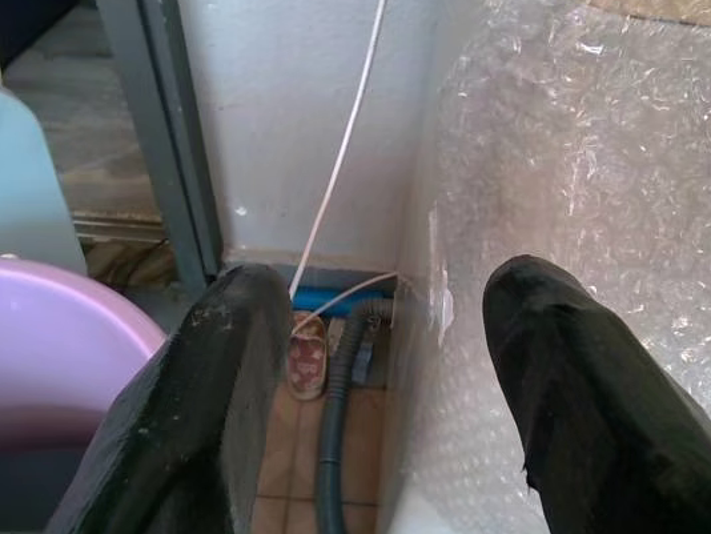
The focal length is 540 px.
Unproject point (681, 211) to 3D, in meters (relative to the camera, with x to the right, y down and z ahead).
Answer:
(0.093, -0.016, 0.153)

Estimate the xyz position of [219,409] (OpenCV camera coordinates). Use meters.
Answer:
(-0.016, 0.016, 0.062)

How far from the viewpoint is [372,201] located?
0.88 meters

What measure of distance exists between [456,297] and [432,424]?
90mm

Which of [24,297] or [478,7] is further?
[24,297]

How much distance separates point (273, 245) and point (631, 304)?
827 millimetres

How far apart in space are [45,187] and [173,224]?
501 mm

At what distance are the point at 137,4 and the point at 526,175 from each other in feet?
2.06

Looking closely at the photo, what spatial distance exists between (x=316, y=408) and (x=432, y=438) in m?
0.62

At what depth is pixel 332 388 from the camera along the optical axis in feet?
2.92

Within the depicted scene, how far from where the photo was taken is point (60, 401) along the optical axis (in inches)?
14.21

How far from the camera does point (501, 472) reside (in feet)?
0.84

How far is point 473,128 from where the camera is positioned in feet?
0.60

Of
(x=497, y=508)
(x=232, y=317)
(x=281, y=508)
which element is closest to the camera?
(x=232, y=317)

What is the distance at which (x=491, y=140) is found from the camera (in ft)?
0.59

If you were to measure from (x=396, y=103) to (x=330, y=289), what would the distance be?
1.179 ft

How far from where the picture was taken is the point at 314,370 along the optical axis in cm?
90.4

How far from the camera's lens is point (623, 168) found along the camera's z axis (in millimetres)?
153

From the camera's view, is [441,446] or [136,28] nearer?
[441,446]

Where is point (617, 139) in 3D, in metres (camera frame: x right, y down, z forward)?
(0.073, -0.036, 0.149)

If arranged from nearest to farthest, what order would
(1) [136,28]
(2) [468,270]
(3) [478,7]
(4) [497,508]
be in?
(3) [478,7], (2) [468,270], (4) [497,508], (1) [136,28]

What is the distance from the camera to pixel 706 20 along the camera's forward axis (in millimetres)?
124

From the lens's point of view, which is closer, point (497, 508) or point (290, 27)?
point (497, 508)
